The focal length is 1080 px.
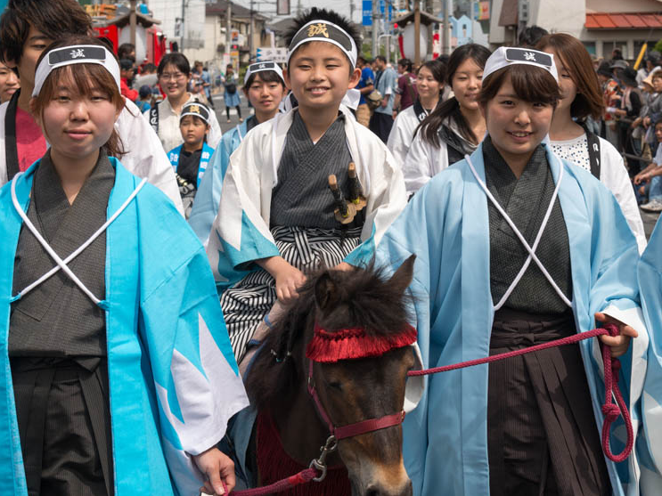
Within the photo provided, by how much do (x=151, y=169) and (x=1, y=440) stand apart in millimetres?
1349

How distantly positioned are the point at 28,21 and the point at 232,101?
36550 mm

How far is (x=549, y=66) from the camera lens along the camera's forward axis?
3.52m

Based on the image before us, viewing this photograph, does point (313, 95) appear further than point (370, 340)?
Yes

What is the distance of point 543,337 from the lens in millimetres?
3386

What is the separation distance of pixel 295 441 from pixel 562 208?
1121 millimetres

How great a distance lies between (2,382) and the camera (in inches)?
109

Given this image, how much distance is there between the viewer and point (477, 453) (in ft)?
11.0

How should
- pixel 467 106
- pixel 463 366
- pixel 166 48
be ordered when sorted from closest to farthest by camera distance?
pixel 463 366
pixel 467 106
pixel 166 48

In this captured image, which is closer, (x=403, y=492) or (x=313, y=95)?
(x=403, y=492)

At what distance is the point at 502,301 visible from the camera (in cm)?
338

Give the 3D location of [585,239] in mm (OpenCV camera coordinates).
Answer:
(812, -25, 3407)

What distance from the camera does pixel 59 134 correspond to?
2.91 meters

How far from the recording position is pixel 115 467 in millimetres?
2799

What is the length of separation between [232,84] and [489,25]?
17.5m

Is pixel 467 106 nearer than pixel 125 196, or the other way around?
pixel 125 196

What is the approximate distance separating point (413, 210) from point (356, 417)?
93 centimetres

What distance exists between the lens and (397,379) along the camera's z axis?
290 cm

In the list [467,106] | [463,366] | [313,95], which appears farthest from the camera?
[467,106]

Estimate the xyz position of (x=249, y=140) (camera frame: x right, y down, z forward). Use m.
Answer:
(-0.32, -0.42, 4.18)

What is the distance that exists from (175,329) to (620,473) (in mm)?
1517

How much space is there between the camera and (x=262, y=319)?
3.91 meters

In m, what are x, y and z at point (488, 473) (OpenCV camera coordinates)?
(0.49, 0.70, 3.36)
